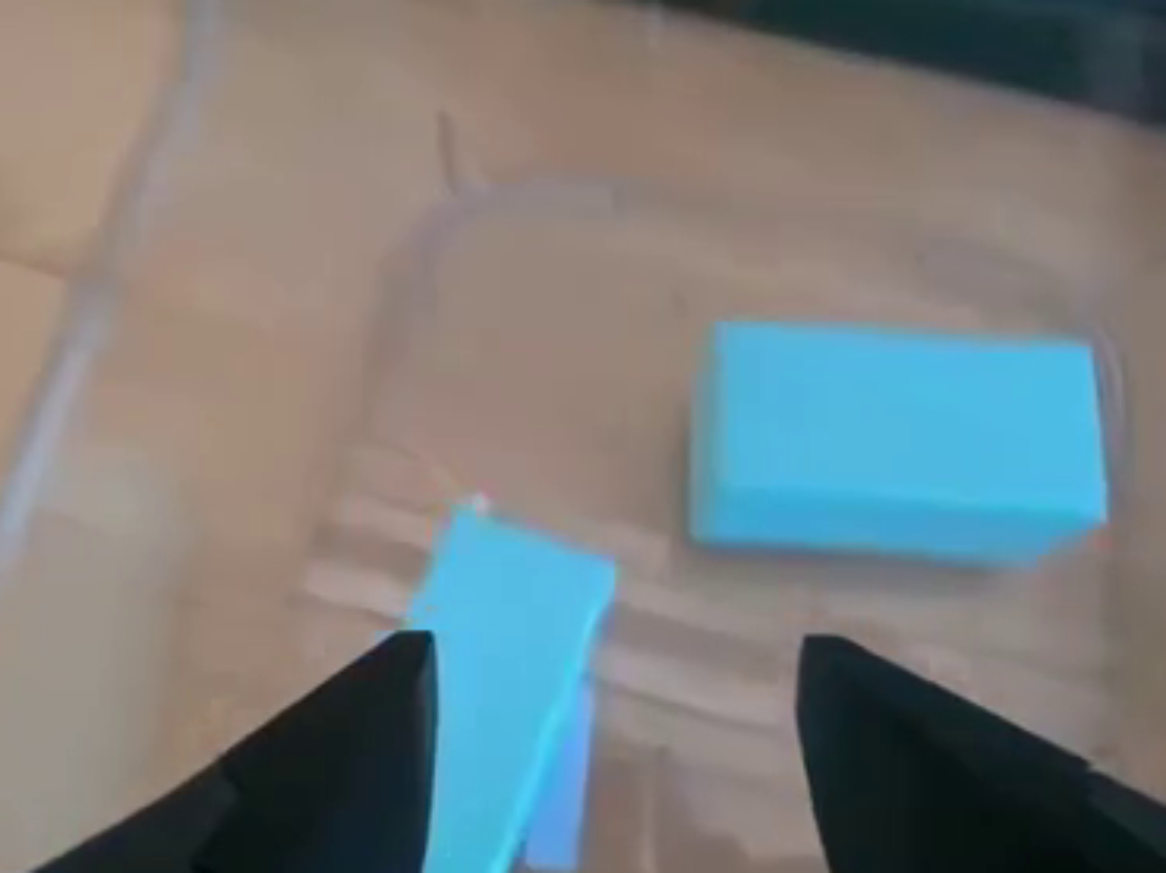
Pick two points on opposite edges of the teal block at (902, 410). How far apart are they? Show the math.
Real span ~ 3.9 cm
Edge pixels: (895, 555), (906, 332)
Span in the image = sqrt((906 - 895)**2 + (555 - 332)**2) = 223 px
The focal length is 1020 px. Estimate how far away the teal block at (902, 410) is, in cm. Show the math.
Depth = focal length * real span / span in the image = 1020 * 3.9 / 223 = 17.8 cm
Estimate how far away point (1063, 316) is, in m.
0.204
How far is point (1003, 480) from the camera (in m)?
0.166
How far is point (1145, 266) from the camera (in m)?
0.207
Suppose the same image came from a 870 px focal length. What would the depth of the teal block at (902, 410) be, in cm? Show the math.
Depth = focal length * real span / span in the image = 870 * 3.9 / 223 = 15.2 cm
